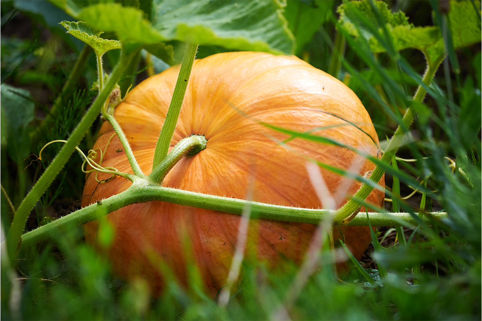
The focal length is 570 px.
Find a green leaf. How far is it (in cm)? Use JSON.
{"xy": [121, 22], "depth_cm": 45.2}
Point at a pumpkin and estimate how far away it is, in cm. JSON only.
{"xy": [229, 165], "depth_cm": 59.9}
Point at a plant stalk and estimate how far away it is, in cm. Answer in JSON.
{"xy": [215, 205], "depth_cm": 54.7}
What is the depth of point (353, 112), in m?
0.63
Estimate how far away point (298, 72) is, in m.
0.65
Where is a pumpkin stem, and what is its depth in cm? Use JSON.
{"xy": [388, 153], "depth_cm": 54.0}
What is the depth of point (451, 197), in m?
0.43
